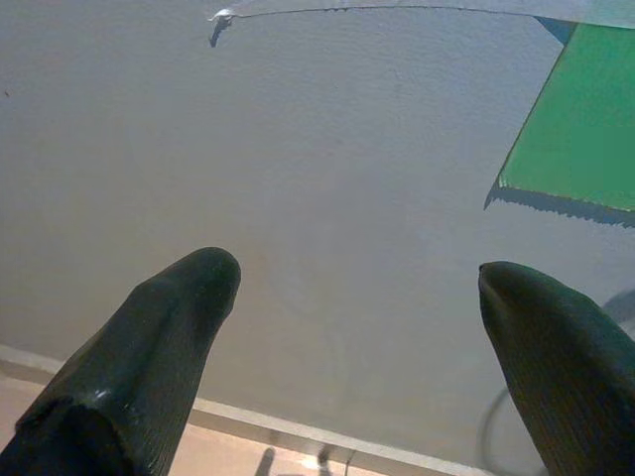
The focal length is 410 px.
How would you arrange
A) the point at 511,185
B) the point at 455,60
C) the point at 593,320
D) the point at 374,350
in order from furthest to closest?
1. the point at 374,350
2. the point at 511,185
3. the point at 455,60
4. the point at 593,320

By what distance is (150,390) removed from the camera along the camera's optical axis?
0.207ft

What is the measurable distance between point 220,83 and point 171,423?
0.246 m

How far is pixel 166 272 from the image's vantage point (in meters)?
0.084

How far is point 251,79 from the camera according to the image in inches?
10.47

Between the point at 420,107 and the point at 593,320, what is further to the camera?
the point at 420,107

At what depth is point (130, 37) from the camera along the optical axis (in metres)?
0.258

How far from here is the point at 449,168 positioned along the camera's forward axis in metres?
0.282

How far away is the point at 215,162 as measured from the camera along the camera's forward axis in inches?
12.64

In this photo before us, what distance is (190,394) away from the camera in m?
0.078

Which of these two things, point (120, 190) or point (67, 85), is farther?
point (120, 190)

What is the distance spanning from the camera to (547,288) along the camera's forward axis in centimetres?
8.1

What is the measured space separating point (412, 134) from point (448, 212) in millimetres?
74

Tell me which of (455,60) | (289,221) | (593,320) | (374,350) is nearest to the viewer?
(593,320)

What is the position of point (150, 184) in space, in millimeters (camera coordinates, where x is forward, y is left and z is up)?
(353, 149, 46)

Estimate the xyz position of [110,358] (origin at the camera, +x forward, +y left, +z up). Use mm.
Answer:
(61, 32, -18)

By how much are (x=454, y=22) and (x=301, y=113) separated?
0.109 metres

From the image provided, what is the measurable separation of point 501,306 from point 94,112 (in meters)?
0.325

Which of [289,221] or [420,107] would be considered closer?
[420,107]

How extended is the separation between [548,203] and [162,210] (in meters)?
0.322

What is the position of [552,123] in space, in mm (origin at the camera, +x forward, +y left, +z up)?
(243, -140, 69)

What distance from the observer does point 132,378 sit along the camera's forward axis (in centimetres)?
6.0
